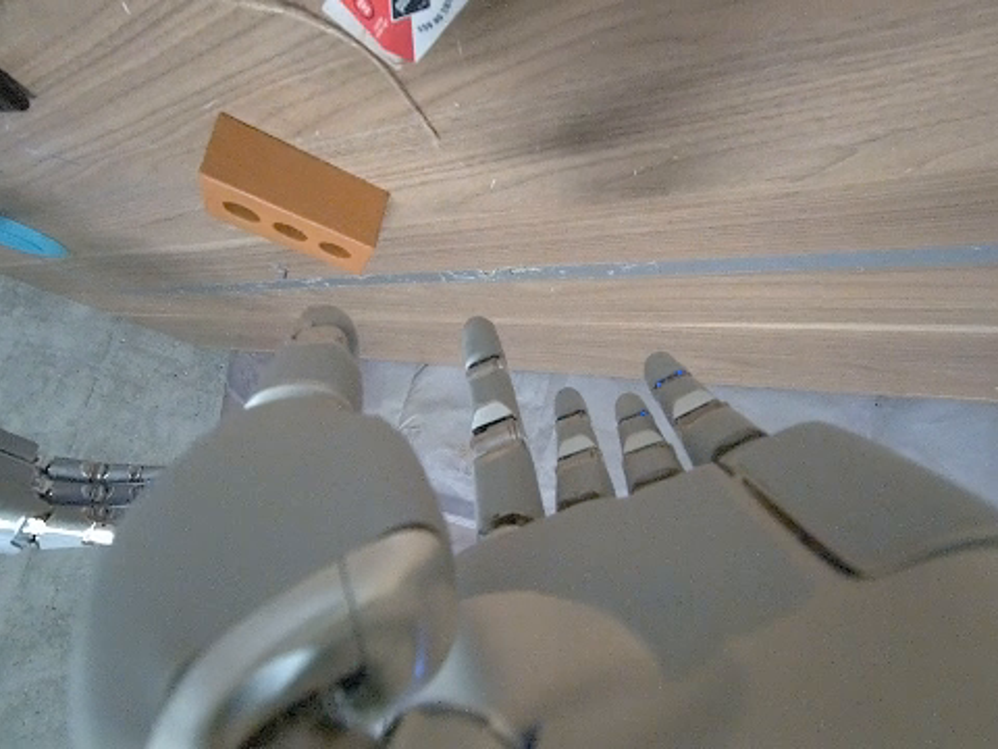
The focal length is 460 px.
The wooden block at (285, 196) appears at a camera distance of 28 cm.
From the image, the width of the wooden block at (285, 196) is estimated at 6 cm.
